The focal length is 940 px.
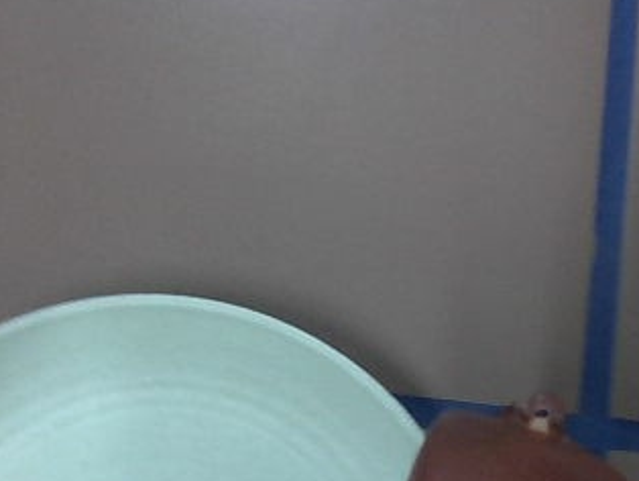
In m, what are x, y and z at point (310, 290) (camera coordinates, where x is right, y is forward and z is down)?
(-0.003, 0.304, 0.016)

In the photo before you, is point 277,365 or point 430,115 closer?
point 277,365

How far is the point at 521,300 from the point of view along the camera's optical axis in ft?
0.98

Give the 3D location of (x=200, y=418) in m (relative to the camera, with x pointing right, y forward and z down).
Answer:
(-0.036, 0.292, 0.055)

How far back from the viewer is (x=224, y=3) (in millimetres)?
334

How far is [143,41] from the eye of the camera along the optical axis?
332mm

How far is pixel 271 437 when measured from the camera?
288mm

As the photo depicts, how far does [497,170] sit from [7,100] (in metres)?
0.17

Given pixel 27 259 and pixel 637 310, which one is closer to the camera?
pixel 637 310

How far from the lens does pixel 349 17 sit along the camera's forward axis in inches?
12.94

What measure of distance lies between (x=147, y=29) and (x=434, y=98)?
10.0 cm

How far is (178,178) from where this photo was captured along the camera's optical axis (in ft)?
1.04

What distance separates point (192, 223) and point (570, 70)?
0.14 meters

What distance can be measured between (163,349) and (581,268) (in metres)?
0.13

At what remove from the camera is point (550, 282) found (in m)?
0.30

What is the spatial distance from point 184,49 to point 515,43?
4.42 inches

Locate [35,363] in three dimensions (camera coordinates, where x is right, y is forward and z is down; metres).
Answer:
(-0.084, 0.289, 0.037)

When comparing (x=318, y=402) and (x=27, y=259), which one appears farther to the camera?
(x=27, y=259)

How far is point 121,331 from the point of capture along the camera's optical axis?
0.939 ft

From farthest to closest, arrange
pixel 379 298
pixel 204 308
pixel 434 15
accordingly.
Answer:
pixel 434 15 → pixel 379 298 → pixel 204 308

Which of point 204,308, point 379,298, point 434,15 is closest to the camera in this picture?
point 204,308

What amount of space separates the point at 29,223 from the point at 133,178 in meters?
0.04

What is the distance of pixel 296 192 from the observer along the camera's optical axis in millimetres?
313
